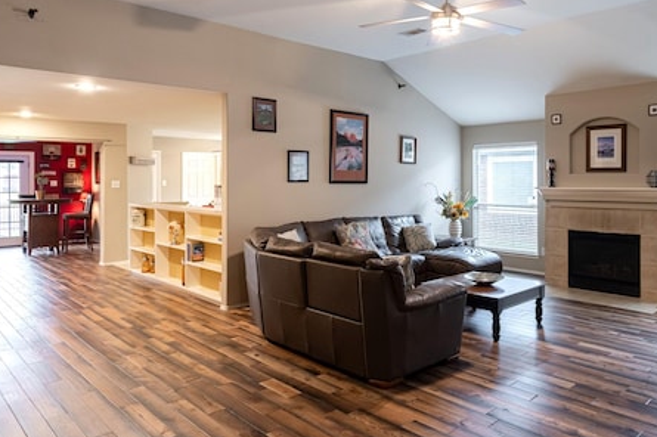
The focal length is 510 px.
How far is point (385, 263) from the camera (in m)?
3.467
